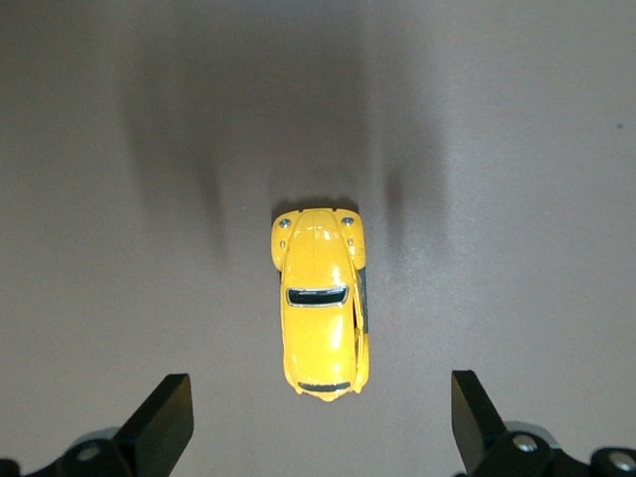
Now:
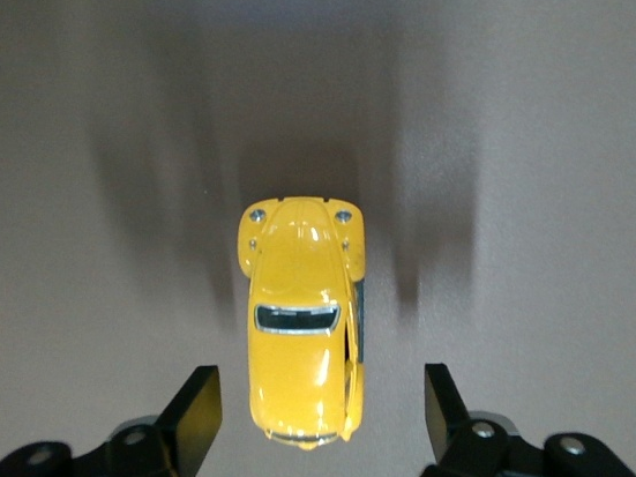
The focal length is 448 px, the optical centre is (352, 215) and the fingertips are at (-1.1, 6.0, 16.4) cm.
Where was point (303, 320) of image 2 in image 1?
[322, 297]
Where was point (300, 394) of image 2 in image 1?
[322, 353]
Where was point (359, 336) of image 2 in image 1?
[364, 311]
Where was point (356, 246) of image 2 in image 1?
[358, 242]
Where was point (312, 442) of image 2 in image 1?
[331, 392]
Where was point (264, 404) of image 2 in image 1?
[296, 364]
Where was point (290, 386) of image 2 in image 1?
[314, 348]
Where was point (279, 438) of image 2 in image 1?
[306, 389]
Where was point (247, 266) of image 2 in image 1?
[278, 261]
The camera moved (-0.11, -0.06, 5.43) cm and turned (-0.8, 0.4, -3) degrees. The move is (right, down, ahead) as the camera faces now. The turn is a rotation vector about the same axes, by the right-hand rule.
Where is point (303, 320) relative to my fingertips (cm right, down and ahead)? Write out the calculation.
In image 1: (322, 297)
Lens distortion: small
Corrected for the turn = (322, 297) rotated by (0.8, -0.4, 3) degrees = (315, 289)
Shift in y = 289 − 320 = -31 px
Pixels from centre = 289 − 215 = 74 px
Depth = (focal length × move down − pixels from centre × move ahead) ÷ shift = (448 × (-0.06) − 74 × 5.43) ÷ (-31) = (-26.88 − 401.82) ÷ (-31) = -428.7 ÷ (-31) = 13.8 cm
Right of the camera = (x − centre x) × depth ÷ focal length = (303 − 352) × 13.8 ÷ 448 = -1.5 cm
Down from the camera = (y − centre y) × depth ÷ focal length = (320 − 215) × 13.8 ÷ 448 = 3.2 cm
From the fingertips = (right, down, depth) − fingertips = (-1.5, 3.2, 13.8) − (-1.1, 6.0, 16.4) = (-0.4, -2.8, -2.6) cm
Between the fingers? no
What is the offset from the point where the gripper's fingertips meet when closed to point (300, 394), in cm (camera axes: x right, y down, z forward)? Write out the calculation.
In image 1: (322, 353)
Lens distortion: small
Corrected for the turn = (322, 353) rotated by (0.8, -0.4, 3) degrees = (312, 344)
Shift in y = 344 − 394 = -50 px
Pixels from centre = 344 − 215 = 129 px
Depth = (focal length × move down − pixels from centre × move ahead) ÷ shift = (448 × (-0.06) − 129 × 5.43) ÷ (-50) = (-26.88 − 700.47) ÷ (-50) = -727.35 ÷ (-50) = 14.5 cm
Right of the camera = (x − centre x) × depth ÷ focal length = (300 − 352) × 14.5 ÷ 448 = -1.7 cm
Down from the camera = (y − centre y) × depth ÷ focal length = (394 − 215) × 14.5 ÷ 448 = 5.8 cm
From the fingertips = (right, down, depth) − fingertips = (-1.7, 5.8, 14.5) − (-1.1, 6.0, 16.4) = (-0.6, -0.2, -1.9) cm
Between the fingers? yes
